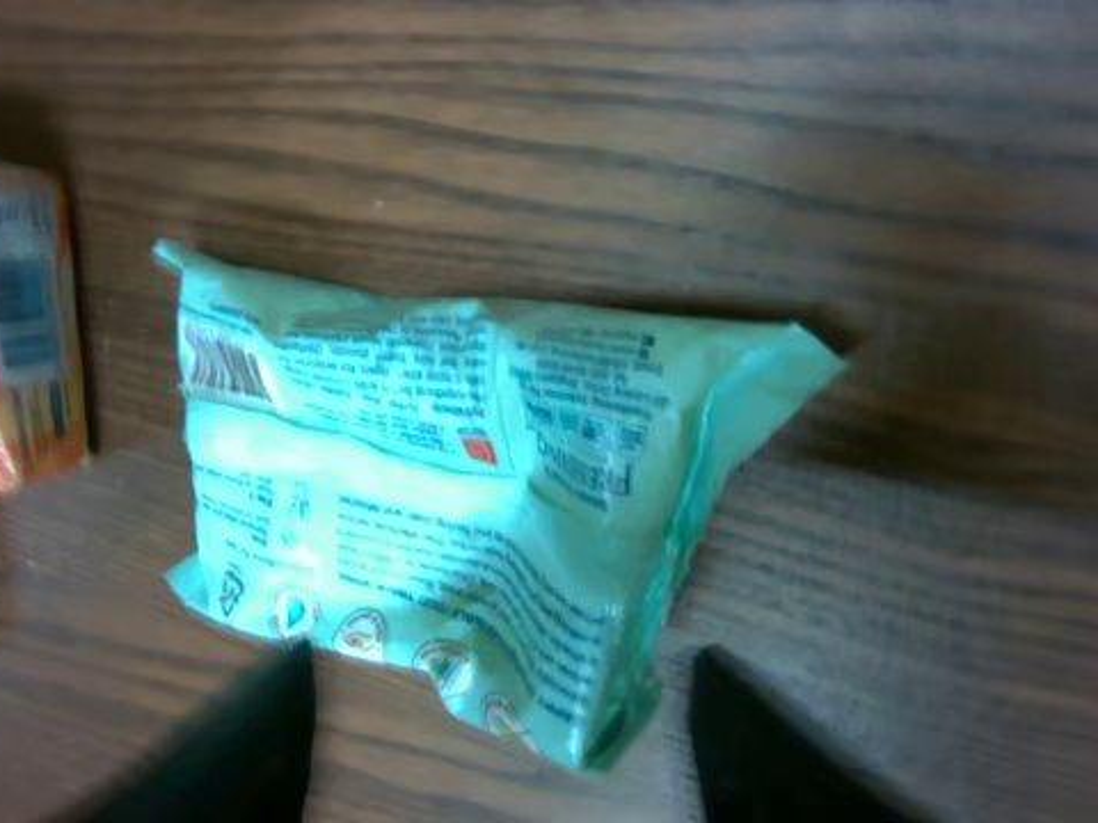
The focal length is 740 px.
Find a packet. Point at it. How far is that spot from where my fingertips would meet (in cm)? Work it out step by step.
Where the fingertips would meet: at (506, 680), depth: about 9.5 cm
Packet: at (465, 456), depth: about 11.6 cm
Forward = object depth - fingertip depth = 11.6 - 9.5 = 2.1 cm
Right of the fingertips: about -0.6 cm
Down from the fingertips: about -2.7 cm
Total distance = sqrt(forward^2 + right^2 + down^2) = sqrt(2.1^2 + (-0.6)^2 + (-2.7)^2) = 3.5 cm
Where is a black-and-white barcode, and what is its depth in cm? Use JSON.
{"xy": [227, 366], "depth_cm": 13.8}
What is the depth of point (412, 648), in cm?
12.7
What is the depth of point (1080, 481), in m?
0.104
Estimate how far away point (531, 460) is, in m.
0.109
